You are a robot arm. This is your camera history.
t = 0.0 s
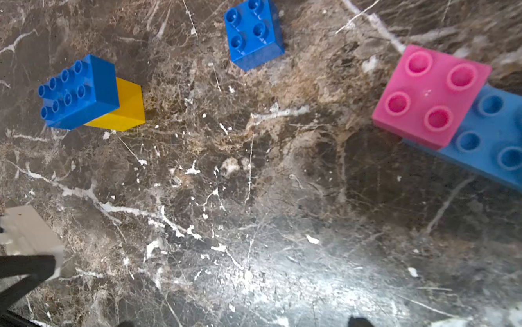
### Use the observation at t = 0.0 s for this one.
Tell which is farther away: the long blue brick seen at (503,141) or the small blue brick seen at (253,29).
The small blue brick.

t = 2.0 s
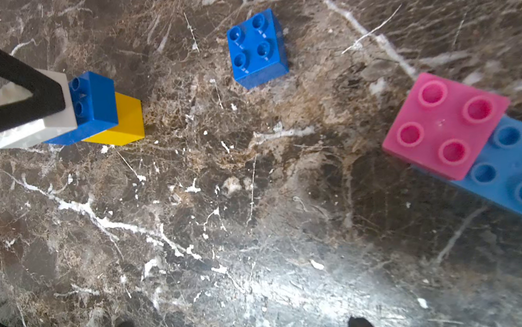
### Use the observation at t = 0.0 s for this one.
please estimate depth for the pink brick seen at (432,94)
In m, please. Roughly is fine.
0.12 m.

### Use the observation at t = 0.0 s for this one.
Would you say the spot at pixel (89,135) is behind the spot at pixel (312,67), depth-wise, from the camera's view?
Yep.

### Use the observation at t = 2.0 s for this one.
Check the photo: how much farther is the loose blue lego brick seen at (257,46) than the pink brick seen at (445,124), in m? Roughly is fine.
0.05 m.

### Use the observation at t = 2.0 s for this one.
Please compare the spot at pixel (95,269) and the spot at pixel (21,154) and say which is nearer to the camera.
The spot at pixel (95,269).

